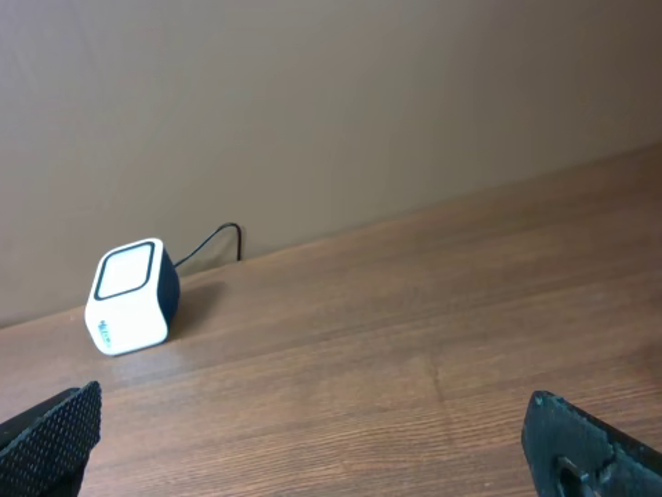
- Where along the depth axis is the scanner at (131, 296), counting from the camera in centimetres?
= 48.9
- In this picture, how far from the camera is point (186, 258) in centimetres?
= 64.2
- For this image, determine the depth of point (322, 348). (Unit: centimetres)
= 41.9
